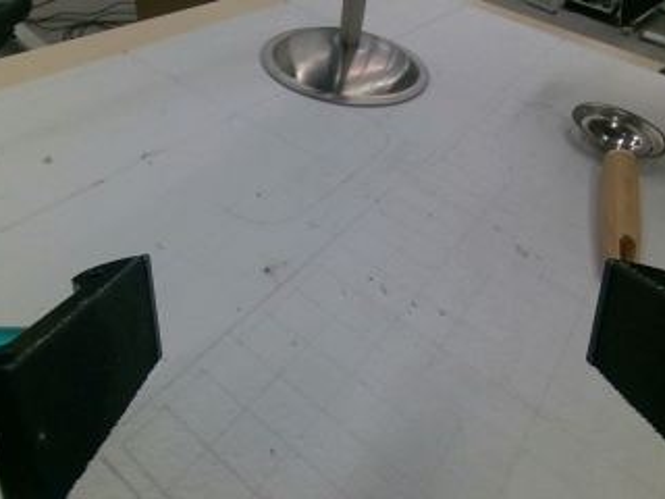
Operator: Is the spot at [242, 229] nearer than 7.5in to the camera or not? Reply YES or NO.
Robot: NO
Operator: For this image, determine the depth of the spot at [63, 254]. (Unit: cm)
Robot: 21.7
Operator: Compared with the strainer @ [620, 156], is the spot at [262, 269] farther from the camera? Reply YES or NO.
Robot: NO
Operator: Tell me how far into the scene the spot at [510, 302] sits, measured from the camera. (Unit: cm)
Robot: 23.5
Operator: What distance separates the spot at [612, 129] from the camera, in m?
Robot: 0.362
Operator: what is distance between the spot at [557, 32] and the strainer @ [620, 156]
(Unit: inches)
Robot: 12.8
